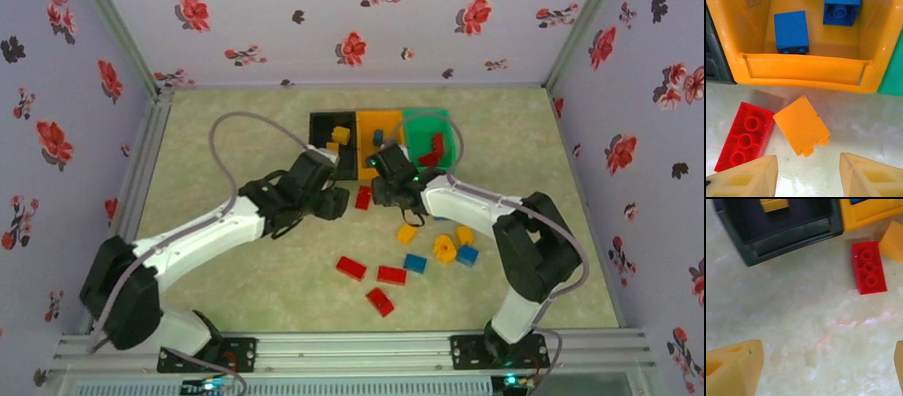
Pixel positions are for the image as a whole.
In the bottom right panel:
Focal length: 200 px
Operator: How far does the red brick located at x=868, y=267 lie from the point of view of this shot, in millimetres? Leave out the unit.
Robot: 236
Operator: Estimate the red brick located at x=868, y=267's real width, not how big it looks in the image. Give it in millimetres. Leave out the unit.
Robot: 35
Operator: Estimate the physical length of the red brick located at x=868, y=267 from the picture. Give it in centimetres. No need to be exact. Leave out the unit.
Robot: 6
